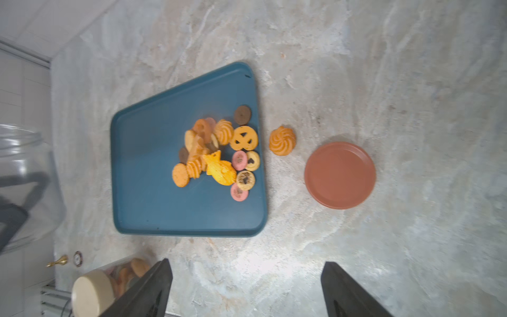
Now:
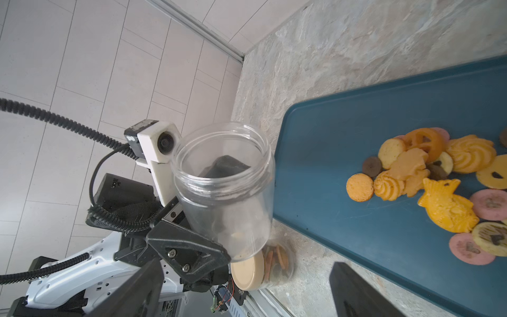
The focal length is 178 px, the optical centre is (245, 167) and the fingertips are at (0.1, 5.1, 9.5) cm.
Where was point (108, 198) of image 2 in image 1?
out of view
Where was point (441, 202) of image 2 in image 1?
[215, 168]
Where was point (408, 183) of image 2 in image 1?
[201, 161]
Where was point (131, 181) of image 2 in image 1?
out of view
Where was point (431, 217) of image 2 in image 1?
[216, 180]
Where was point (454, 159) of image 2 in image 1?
[217, 137]
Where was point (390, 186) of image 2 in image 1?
[192, 167]
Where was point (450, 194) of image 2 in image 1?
[218, 161]
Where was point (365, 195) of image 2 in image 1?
[185, 179]
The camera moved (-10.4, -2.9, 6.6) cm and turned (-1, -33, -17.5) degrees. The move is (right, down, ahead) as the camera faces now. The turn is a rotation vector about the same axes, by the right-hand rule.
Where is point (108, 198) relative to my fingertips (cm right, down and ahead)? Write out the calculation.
Same point in image 1: out of view, so can't triangulate
Estimated depth ≈ 20.3 cm
Right of the camera ≈ -15.7 cm
Down from the camera ≈ 3.2 cm
Offset = (right, down, depth) - fingertips = (-15.7, 3.2, 20.3) - (0.1, 5.1, 9.5) = (-15.8, -1.9, 10.8) cm
Between the fingers? no
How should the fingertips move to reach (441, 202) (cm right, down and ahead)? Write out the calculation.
Same point in image 1: (215, 168)
Lens distortion: small
With the camera's turn undone = (215, 168) rotated by (1, 33, 17.5) degrees = (322, 172)
Disparity in x = 322 - 441 = -119 px
Pixels from centre = 322 - 245 = 77 px
Depth = (focal length * move right - pixels from centre * move ahead) / disparity = (178 * (-10.4) - 77 * 6.6) / (-119) = (-1851.2 - 508.2) / (-119) = -2359.4 / (-119) = 19.8 cm
Right of the camera ≈ 21.9 cm
Down from the camera ≈ 3.6 cm
Offset = (right, down, depth) - fingertips = (21.9, 3.6, 19.8) - (0.1, 5.1, 9.5) = (21.8, -1.5, 10.3) cm
Between the fingers? no
